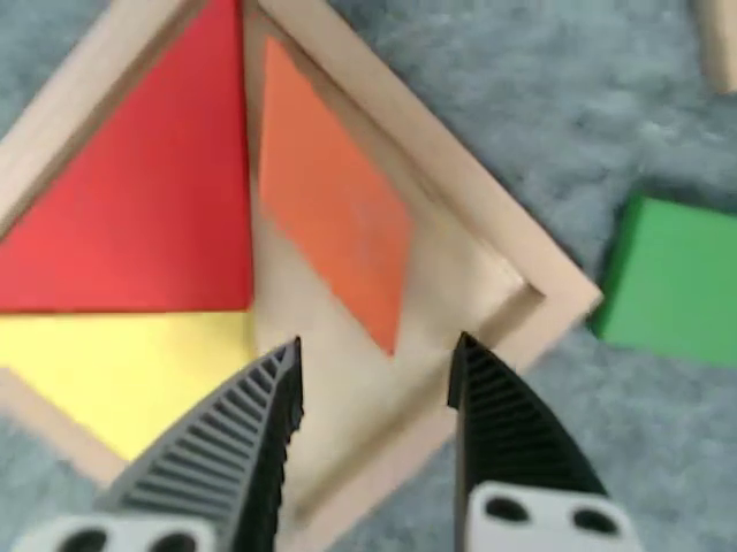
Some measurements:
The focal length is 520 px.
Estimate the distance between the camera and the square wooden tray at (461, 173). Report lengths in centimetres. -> 11.6 cm
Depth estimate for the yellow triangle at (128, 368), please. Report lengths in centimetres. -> 12.5 cm
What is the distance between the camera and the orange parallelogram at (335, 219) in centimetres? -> 11.6 cm
